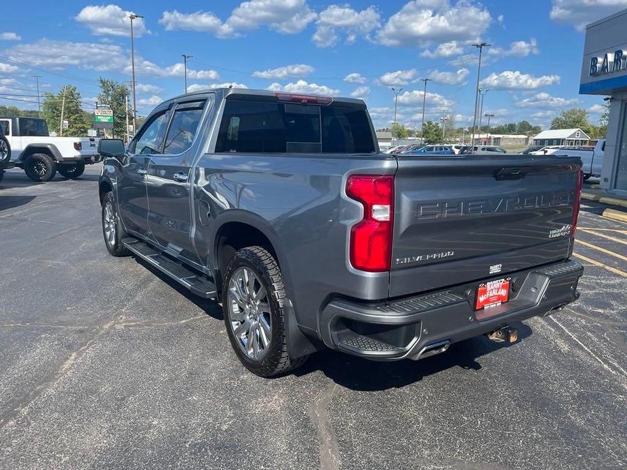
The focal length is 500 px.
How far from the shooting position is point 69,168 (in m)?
18.5

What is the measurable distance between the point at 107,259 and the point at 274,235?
458 cm

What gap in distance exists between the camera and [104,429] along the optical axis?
289 cm

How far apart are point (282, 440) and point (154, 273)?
3829 mm

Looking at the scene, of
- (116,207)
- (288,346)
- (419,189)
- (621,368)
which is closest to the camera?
(419,189)

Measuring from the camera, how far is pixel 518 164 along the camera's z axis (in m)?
3.02

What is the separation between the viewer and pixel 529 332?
4.49 meters

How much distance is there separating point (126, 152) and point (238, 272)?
10.2ft

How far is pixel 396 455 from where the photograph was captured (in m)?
2.71

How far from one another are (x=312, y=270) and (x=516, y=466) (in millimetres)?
1485

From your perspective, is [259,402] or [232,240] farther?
[232,240]

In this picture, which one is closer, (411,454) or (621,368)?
(411,454)

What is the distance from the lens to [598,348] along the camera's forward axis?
4.12m

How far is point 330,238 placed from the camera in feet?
8.82

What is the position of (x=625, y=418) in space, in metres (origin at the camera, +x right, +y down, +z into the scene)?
(1.92, 1.13, 3.09)

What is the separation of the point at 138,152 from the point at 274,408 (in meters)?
3.66

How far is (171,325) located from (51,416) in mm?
1508

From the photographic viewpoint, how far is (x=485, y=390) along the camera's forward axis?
3412mm

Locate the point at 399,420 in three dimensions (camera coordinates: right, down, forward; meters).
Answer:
(0.52, 1.13, 3.04)

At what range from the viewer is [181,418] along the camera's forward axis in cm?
302

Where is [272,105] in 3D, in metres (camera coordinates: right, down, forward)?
(-0.37, -1.16, 4.50)

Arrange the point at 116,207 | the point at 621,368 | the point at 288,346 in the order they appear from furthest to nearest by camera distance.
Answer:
the point at 116,207
the point at 621,368
the point at 288,346

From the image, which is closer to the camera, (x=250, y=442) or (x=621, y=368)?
(x=250, y=442)
